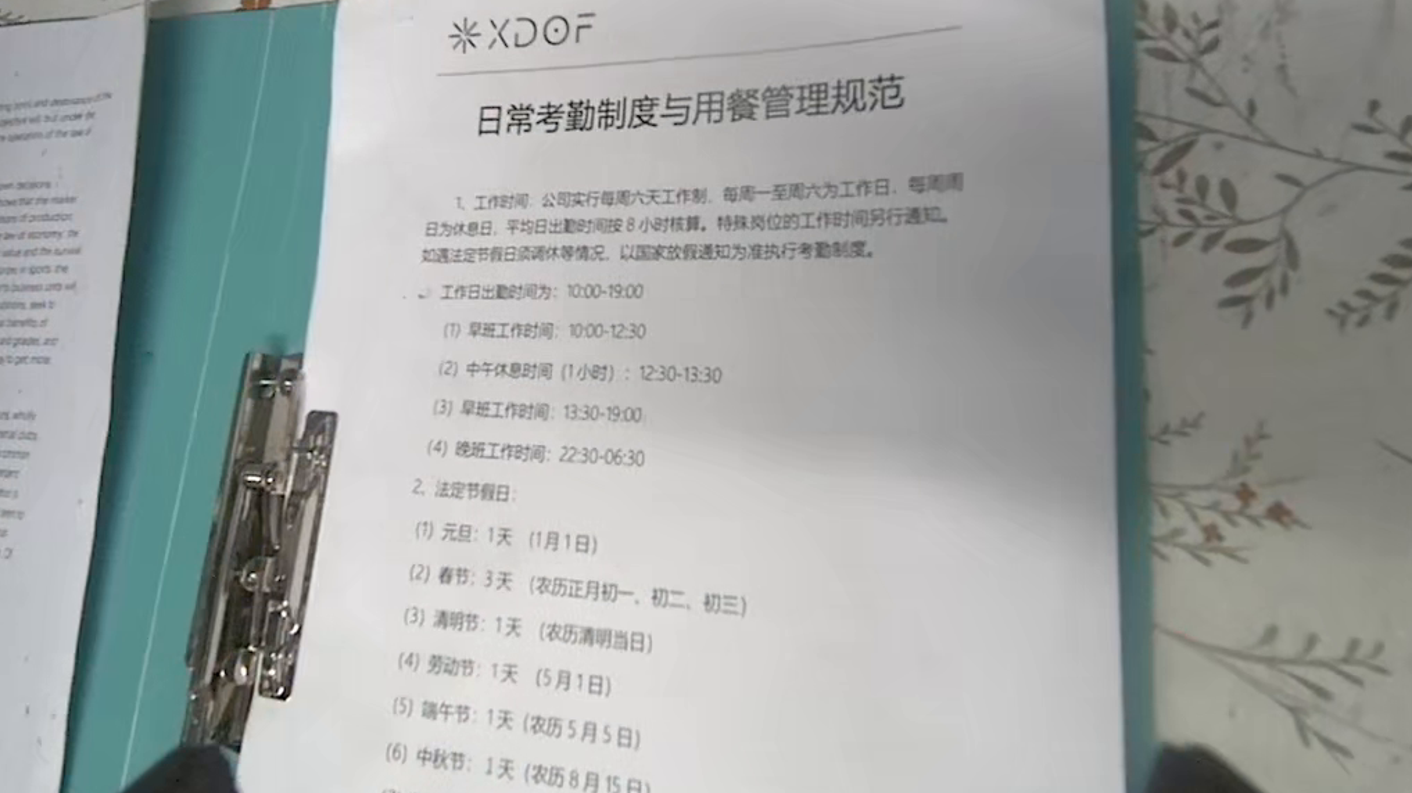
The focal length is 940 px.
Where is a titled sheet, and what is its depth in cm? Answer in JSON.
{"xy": [680, 775], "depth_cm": 20.8}
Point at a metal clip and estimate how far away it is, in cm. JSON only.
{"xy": [283, 440], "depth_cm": 26.0}
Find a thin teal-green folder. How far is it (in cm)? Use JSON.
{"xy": [236, 88], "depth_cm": 30.0}
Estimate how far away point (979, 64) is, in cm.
22.1
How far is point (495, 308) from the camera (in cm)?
25.0
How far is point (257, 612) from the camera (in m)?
0.249
